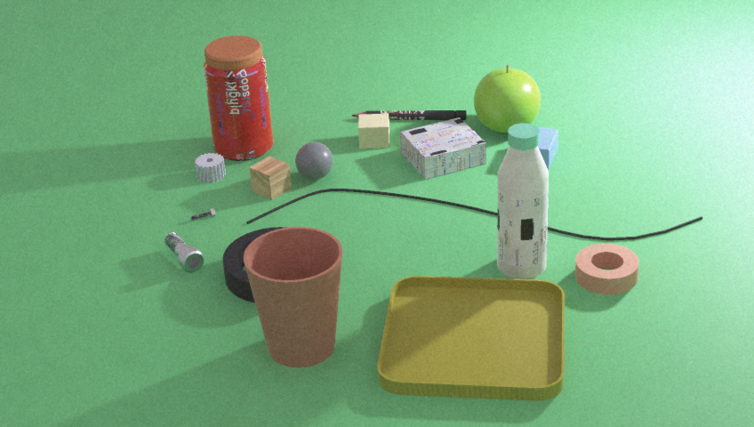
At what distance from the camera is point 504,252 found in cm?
136.6

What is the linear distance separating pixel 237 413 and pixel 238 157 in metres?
0.45

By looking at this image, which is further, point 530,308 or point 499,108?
point 499,108

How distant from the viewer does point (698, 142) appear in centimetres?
159.0

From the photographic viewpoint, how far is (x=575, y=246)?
55.82 inches

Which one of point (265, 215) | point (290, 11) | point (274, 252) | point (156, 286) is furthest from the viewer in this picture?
point (290, 11)

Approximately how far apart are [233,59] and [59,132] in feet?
0.93

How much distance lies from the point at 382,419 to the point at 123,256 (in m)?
0.39

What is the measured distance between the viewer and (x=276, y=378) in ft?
4.12

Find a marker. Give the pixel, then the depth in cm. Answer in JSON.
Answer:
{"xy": [419, 115], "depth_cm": 165.9}

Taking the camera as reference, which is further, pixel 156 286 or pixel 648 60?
pixel 648 60

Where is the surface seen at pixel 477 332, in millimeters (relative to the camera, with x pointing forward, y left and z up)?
(1297, -96, -112)

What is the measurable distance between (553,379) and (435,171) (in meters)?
0.38

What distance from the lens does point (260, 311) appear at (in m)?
1.25

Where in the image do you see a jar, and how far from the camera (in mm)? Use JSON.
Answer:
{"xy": [238, 98], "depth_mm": 1550}

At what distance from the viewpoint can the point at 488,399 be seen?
1.22 meters

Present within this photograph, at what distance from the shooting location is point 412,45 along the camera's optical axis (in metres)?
1.85

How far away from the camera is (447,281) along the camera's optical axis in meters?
1.36

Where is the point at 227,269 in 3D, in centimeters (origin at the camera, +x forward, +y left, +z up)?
(136.8, 15.0, -5.6)
